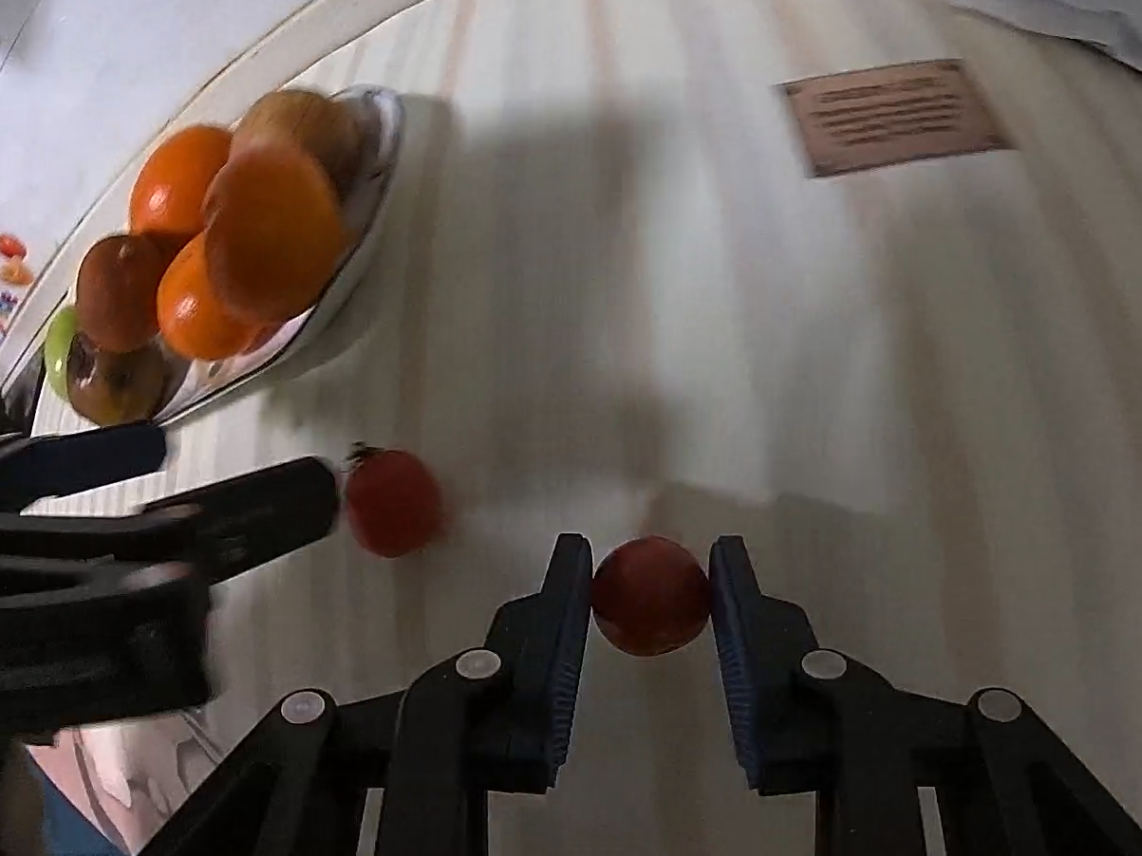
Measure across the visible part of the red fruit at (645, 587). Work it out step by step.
Real size ≈ 2.5 cm
Edge pixels: (623, 543), (675, 648)
Size in pixels = sqrt((675 - 623)^2 + (648 - 543)^2) = 117 px
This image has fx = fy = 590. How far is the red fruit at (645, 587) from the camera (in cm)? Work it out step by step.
Distance from the camera = focal length * real size / size in pixels = 590 * 2.5 / 117 = 12.6 cm
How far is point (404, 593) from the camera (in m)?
0.171
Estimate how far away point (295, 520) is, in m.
0.106
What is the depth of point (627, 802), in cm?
13.2
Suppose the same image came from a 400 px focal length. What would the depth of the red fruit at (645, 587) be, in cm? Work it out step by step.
Distance from the camera = focal length * real size / size in pixels = 400 * 2.5 / 117 = 8.5 cm
